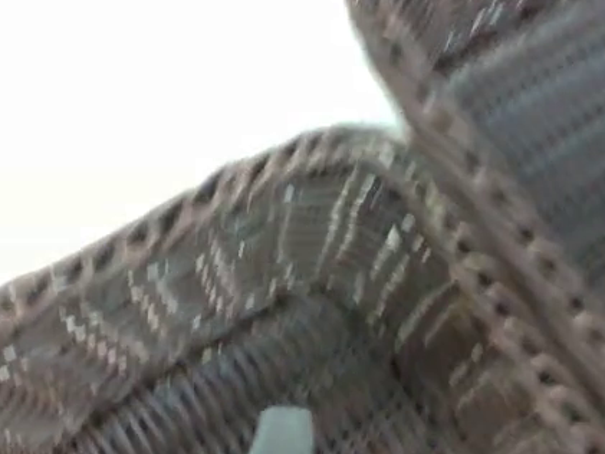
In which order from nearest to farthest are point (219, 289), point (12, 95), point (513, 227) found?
point (513, 227)
point (219, 289)
point (12, 95)

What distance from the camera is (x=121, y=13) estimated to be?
35.9 cm

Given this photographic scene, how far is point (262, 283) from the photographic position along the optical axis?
31.2 cm

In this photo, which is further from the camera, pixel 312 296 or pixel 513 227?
pixel 312 296

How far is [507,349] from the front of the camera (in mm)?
271

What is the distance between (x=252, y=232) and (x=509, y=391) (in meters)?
0.096

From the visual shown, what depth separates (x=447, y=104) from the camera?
282mm

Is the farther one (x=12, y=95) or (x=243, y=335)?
(x=12, y=95)

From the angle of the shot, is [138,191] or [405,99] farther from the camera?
[138,191]

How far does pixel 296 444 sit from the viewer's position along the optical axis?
10.1cm

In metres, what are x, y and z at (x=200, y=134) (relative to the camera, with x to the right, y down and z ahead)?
(-0.040, -0.037, 0.346)

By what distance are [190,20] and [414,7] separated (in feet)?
0.330

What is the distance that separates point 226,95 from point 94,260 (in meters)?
0.111

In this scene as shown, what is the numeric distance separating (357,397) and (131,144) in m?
0.131

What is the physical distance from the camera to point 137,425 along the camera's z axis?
305 millimetres

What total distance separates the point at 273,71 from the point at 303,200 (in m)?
0.088

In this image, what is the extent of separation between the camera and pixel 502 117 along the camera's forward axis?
341 mm

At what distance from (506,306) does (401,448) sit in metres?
0.070

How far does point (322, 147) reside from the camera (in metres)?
0.282

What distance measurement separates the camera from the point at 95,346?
288mm

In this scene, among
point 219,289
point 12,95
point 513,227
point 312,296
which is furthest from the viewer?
point 12,95

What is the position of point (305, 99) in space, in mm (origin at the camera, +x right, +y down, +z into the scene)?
(1, -52, 355)

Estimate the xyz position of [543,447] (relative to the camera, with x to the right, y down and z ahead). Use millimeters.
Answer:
(74, 68, 274)
